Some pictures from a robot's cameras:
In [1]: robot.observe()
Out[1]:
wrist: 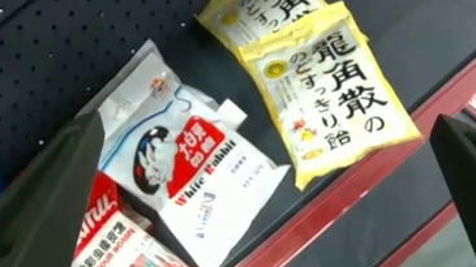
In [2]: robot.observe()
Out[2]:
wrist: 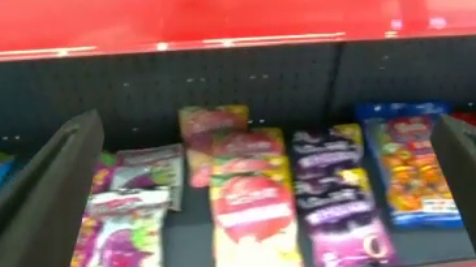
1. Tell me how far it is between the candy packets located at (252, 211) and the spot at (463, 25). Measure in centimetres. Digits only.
37.9
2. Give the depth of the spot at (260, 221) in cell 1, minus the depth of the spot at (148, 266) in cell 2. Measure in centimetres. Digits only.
-10.0
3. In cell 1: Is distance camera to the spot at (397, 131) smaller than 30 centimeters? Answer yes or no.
no
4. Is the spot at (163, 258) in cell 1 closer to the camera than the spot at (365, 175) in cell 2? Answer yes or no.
yes
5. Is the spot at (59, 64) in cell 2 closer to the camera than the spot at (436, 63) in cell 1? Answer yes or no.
no
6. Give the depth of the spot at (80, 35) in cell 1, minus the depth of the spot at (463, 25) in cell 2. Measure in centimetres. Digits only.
22.6
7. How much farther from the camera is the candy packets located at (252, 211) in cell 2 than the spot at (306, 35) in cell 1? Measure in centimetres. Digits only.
7.8
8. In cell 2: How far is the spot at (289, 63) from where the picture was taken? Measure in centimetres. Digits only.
66.0
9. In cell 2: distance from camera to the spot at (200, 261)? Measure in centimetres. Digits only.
56.7
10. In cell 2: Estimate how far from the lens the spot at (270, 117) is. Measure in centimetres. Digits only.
73.0
